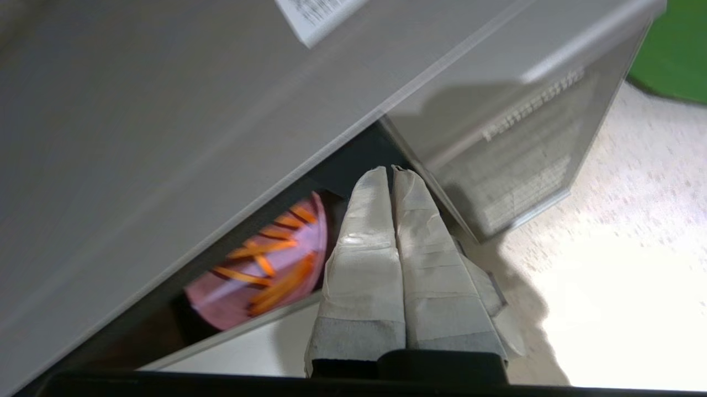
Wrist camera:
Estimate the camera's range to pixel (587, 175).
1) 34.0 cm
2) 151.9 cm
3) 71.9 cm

1

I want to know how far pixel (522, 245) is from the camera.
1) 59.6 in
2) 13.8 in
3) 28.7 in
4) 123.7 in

2

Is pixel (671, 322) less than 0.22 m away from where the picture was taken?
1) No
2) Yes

1

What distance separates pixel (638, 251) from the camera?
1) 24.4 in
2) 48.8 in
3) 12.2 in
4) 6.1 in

3

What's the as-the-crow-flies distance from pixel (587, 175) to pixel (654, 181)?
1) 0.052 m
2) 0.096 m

1

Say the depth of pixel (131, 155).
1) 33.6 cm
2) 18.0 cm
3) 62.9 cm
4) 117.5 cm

2

